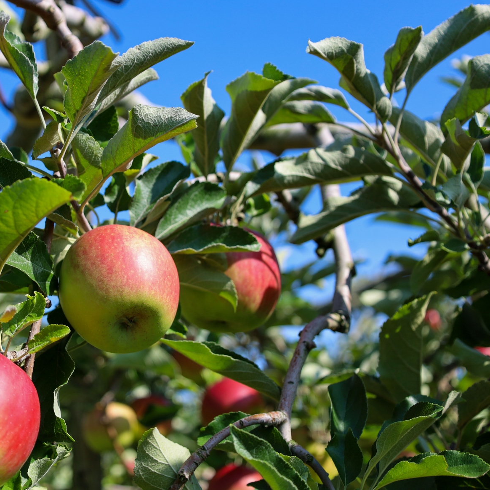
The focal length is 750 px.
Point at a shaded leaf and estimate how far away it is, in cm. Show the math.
Position in the image: (227, 365)
Endpoints: (163, 338), (278, 390)
Apparent size = √((278 - 163)² + (390 - 338)²) = 126 px
Physical size ≈ 7.6 cm
Depth = focal length · physical size / apparent size = 750 · 7.6 / 126 = 45.2 cm
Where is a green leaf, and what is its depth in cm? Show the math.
Position in the image: (317, 170)
Endpoints: (248, 183), (383, 160)
Apparent size = √((383 - 248)² + (183 - 160)²) = 137 px
Physical size ≈ 10.0 cm
Depth = focal length · physical size / apparent size = 750 · 10.0 / 137 = 54.7 cm
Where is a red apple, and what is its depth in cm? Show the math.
Position in the image: (118, 288)
Endpoints: (99, 226), (139, 349)
Apparent size = √((139 - 99)² + (349 - 226)²) = 129 px
Physical size ≈ 6.8 cm
Depth = focal length · physical size / apparent size = 750 · 6.8 / 129 = 39.5 cm
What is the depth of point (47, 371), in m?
0.410
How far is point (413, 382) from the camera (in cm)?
52.4
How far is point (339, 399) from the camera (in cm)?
44.7
